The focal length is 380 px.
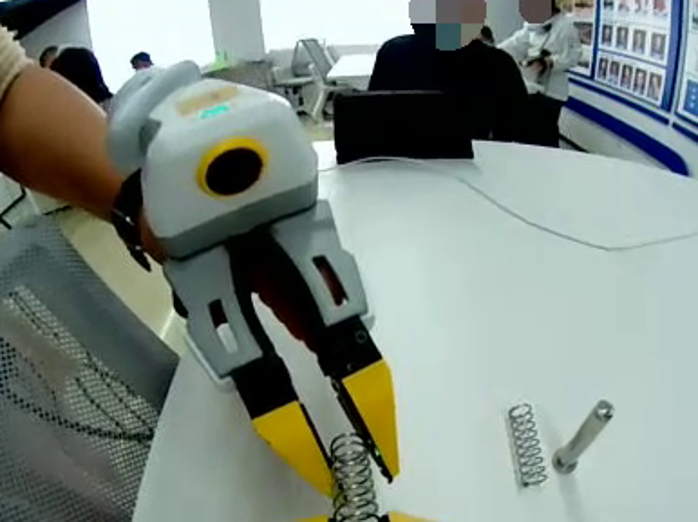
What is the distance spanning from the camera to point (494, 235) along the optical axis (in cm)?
39.4

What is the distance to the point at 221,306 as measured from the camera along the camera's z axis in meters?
0.160

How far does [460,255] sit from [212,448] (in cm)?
28.0

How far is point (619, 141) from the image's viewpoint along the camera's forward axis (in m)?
2.591

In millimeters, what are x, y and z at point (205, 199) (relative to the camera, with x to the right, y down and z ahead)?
(-56, -26, 143)

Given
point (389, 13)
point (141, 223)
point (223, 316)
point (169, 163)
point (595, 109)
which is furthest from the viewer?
point (389, 13)

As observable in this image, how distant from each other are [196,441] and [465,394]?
179mm

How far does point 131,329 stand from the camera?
24.6 cm

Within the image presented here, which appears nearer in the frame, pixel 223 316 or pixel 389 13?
pixel 223 316

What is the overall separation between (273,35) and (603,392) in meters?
4.817

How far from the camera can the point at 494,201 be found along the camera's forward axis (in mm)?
468

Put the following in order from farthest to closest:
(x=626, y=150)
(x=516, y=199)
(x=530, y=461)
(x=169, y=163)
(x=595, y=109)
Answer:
(x=595, y=109)
(x=626, y=150)
(x=516, y=199)
(x=530, y=461)
(x=169, y=163)

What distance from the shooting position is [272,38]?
13.052ft

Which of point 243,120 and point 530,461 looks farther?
point 530,461

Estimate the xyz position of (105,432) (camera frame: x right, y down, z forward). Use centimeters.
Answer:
(-17.3, 11.0, 20.7)

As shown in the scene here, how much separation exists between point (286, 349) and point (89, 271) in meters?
0.159

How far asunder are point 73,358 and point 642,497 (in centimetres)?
38.7

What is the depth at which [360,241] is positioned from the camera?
395 millimetres

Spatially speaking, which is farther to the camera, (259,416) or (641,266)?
(641,266)

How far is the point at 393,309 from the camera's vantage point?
0.303 m

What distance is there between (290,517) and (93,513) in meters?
0.152

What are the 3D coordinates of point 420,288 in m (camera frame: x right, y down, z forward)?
(0.061, 0.023, 0.325)

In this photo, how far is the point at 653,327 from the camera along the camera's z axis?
26.5cm
